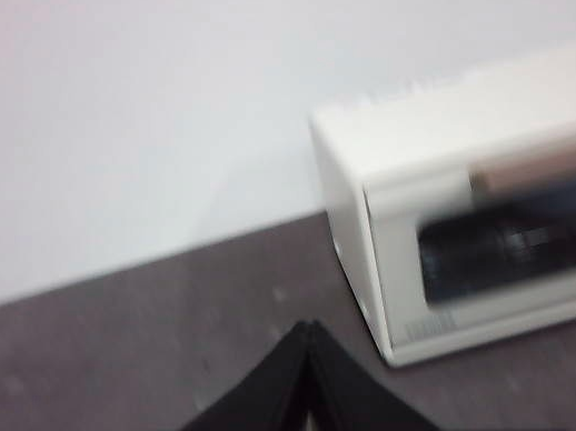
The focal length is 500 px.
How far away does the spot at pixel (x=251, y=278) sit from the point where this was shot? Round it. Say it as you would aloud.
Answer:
twenty-six inches
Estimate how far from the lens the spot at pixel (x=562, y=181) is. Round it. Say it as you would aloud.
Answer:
fourteen inches
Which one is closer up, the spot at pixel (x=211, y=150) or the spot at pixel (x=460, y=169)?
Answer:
the spot at pixel (x=460, y=169)
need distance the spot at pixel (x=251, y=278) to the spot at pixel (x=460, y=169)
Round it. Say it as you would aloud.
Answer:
fifteen inches
